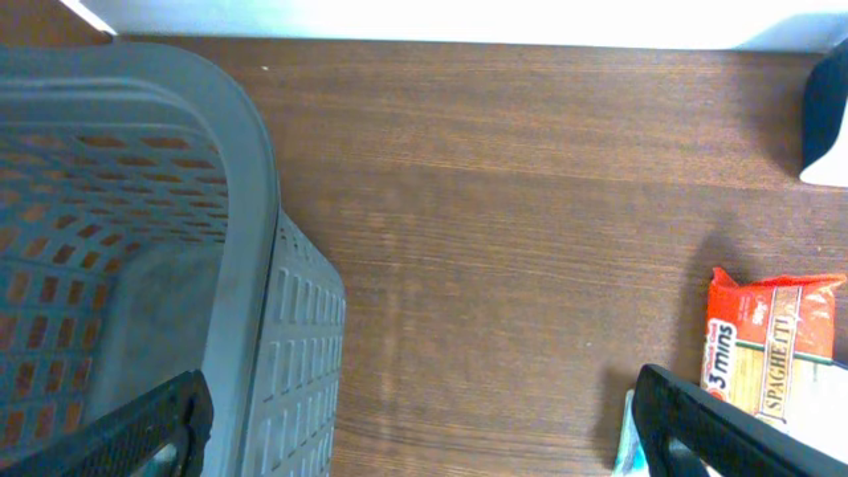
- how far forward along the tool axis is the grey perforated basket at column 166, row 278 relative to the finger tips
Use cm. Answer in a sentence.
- I'd say 30.1 cm.
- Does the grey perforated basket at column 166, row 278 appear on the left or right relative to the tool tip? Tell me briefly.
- The grey perforated basket at column 166, row 278? left.
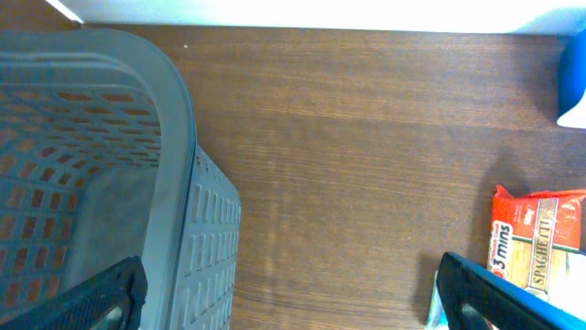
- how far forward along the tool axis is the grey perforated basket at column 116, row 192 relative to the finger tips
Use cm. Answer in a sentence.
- I'd say 30.3 cm.
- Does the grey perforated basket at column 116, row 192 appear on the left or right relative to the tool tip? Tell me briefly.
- The grey perforated basket at column 116, row 192? left.
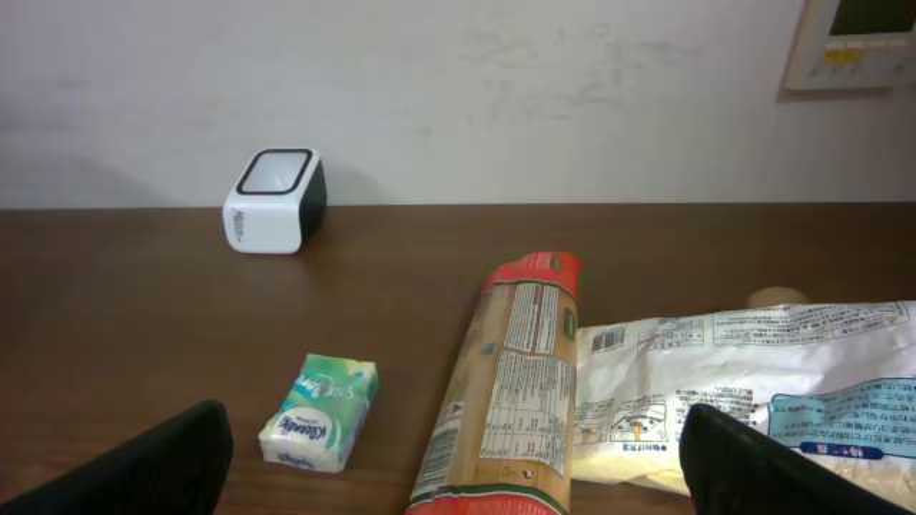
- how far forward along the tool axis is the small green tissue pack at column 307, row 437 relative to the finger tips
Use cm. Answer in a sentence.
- I'd say 13.1 cm.
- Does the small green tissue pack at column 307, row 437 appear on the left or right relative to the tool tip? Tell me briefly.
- The small green tissue pack at column 307, row 437? left.
